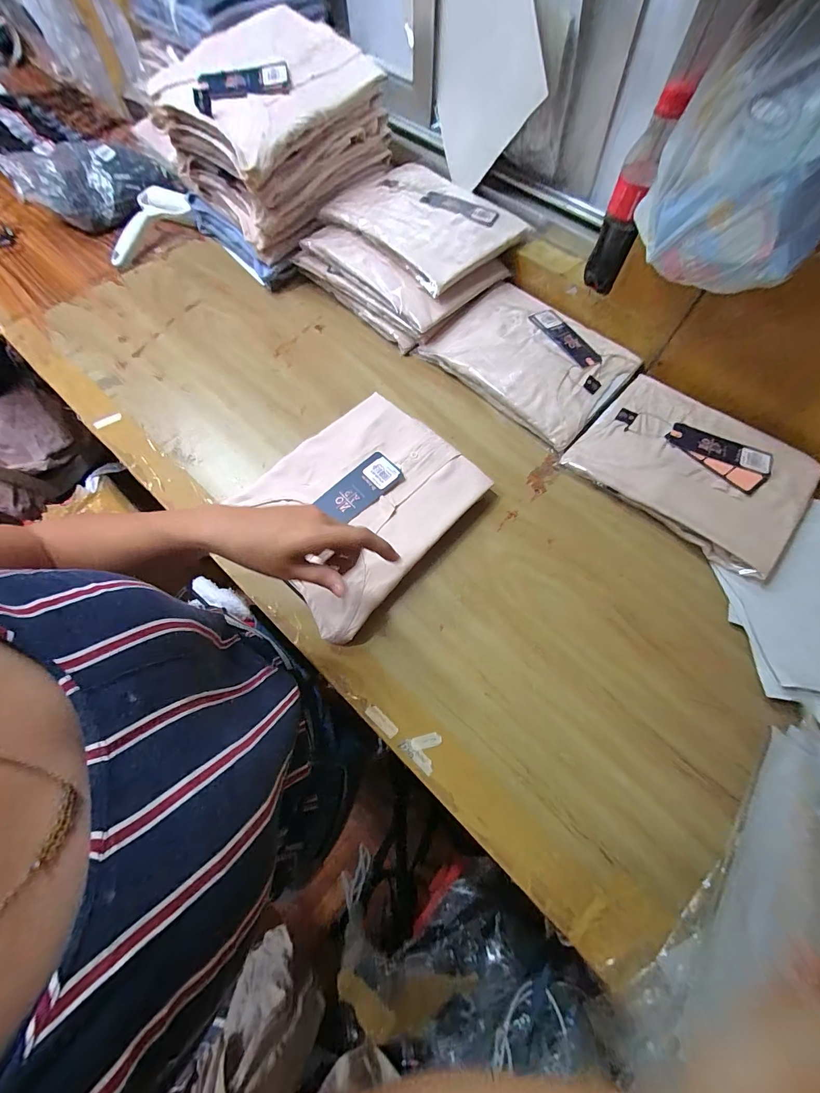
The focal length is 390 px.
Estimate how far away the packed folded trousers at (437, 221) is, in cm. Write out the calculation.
Edge pixels: (320, 214), (528, 230)
Actual size: about 31.5 cm
Apparent size = sqrt((528 - 320)^2 + (230 - 214)^2) = 209 px
Depth = focal length * actual size / apparent size = 390 * 31.5 / 209 = 58.8 cm
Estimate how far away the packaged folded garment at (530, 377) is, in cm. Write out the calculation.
Edge pixels: (465, 310), (604, 407)
Actual size: about 24.5 cm
Apparent size = sqrt((604 - 465)^2 + (407 - 310)^2) = 169 px
Depth = focal length * actual size / apparent size = 390 * 24.5 / 169 = 56.5 cm
